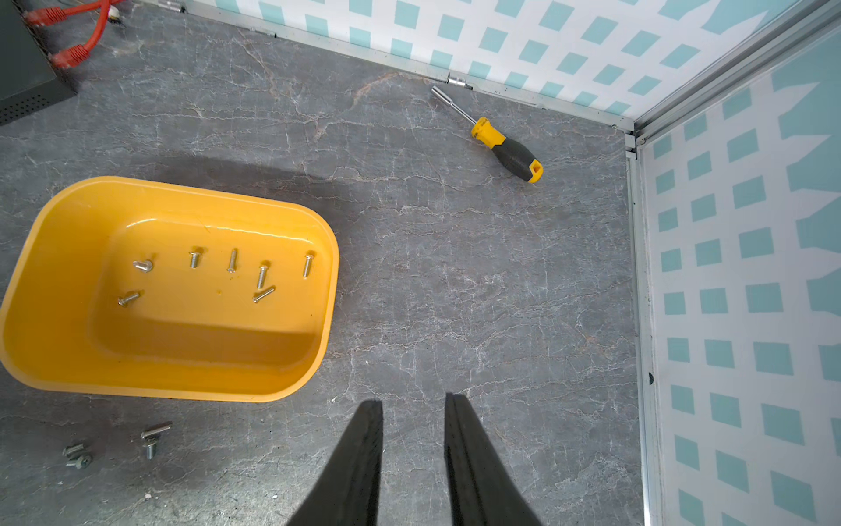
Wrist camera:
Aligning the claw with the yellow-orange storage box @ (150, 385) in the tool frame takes 21.9 centimetres left and 11.0 centimetres down.
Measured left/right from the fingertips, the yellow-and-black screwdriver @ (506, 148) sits 11.9 centimetres right.
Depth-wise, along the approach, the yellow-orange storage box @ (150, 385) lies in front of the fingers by 10.7 centimetres.
